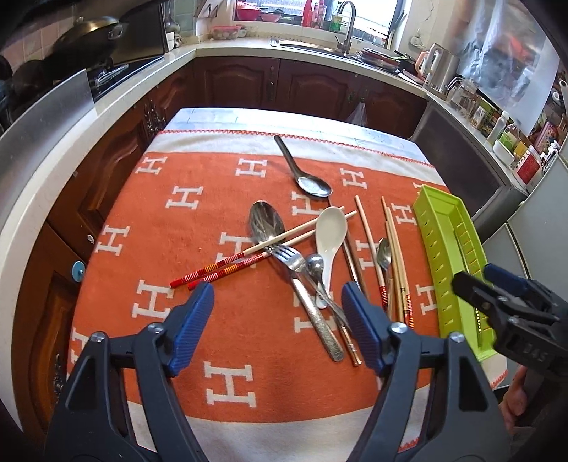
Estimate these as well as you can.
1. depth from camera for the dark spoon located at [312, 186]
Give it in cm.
32.0 centimetres
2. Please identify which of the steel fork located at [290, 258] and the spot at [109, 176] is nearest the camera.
the steel fork located at [290, 258]
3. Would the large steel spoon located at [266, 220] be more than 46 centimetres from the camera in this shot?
no
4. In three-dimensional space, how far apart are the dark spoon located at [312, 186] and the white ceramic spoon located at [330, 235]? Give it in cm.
9.2 centimetres
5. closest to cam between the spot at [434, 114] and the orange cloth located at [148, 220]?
the orange cloth located at [148, 220]
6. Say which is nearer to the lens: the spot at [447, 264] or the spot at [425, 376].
the spot at [425, 376]
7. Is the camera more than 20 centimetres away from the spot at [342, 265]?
yes
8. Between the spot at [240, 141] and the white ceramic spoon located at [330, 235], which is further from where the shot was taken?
the spot at [240, 141]
